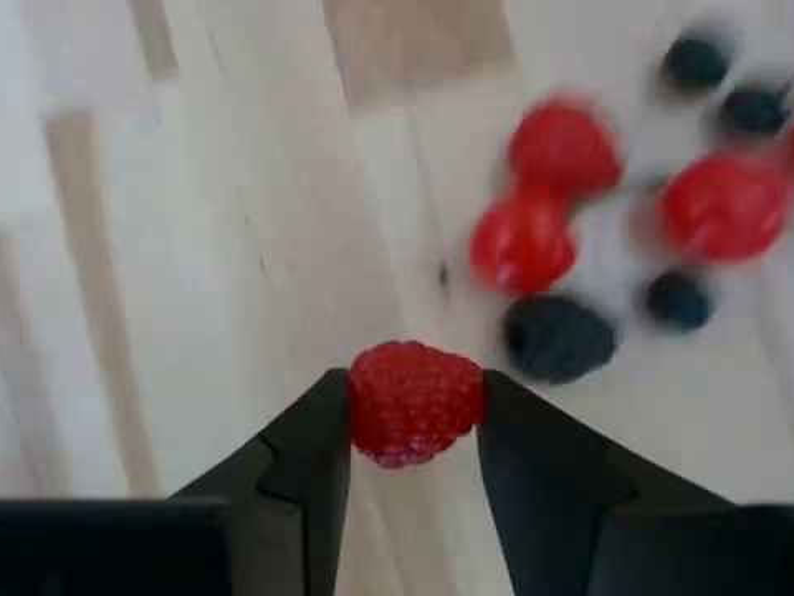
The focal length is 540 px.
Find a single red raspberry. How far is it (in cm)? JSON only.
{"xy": [414, 399], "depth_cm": 8.8}
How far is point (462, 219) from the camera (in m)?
0.14
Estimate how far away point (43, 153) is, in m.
0.15
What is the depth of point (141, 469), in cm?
14.4
